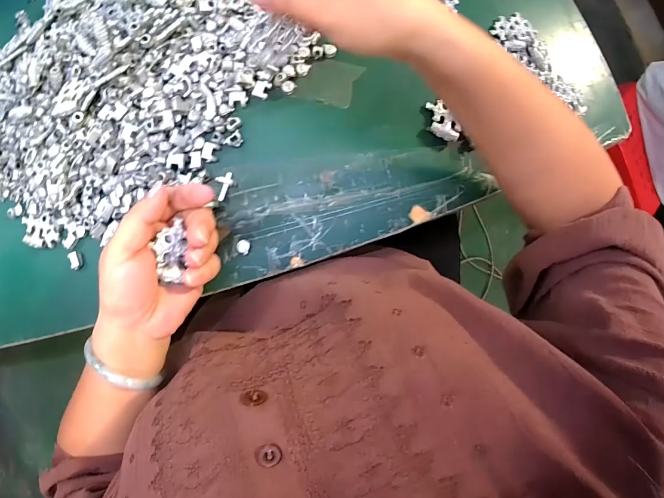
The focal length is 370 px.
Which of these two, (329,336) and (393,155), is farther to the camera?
(393,155)

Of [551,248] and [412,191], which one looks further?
[412,191]

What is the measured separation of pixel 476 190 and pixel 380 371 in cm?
19.8

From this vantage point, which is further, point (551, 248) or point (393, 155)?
point (393, 155)

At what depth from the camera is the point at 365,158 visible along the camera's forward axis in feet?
0.988

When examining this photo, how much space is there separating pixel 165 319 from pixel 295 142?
17.3cm

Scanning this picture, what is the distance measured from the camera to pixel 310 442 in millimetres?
170

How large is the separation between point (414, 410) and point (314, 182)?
19.3 centimetres

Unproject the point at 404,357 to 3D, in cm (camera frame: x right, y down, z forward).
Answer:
(4.1, 5.9, 19.3)

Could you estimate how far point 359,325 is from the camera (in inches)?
8.62

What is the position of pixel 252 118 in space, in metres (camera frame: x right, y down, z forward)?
(-0.064, -0.109, 0.287)

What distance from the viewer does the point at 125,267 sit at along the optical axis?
0.648 ft

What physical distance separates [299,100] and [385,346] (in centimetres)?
20.8

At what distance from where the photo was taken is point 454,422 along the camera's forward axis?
159mm

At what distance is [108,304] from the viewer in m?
0.200

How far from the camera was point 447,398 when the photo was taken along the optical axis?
6.67 inches

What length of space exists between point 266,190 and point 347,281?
10.0cm

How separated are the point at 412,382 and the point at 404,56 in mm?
174

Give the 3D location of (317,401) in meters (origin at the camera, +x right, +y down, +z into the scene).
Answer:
(-0.005, 0.083, 0.188)

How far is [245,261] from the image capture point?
0.963ft

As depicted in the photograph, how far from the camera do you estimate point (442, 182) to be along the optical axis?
30.9cm
